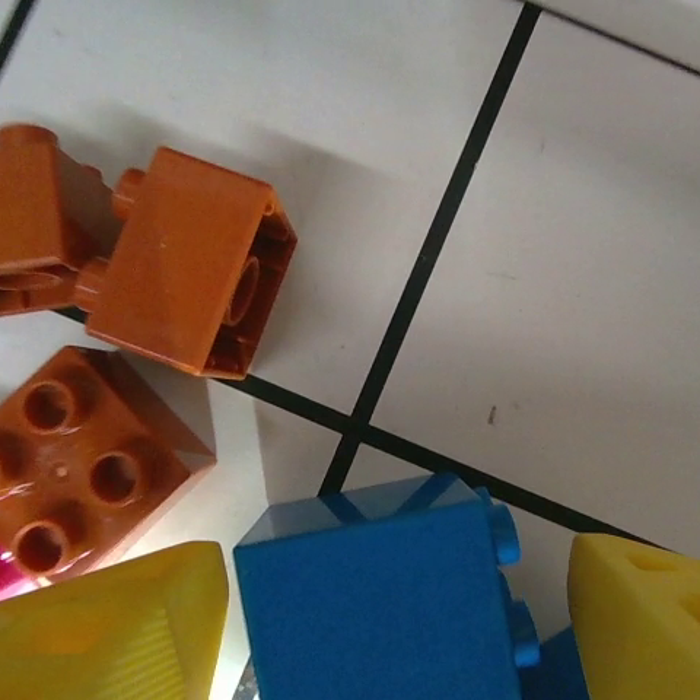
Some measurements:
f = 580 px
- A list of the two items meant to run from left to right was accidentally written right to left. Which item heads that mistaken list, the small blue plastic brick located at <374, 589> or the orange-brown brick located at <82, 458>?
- the small blue plastic brick
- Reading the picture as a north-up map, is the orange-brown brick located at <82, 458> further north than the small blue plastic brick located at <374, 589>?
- yes
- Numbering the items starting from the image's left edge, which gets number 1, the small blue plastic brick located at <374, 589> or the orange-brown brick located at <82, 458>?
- the orange-brown brick
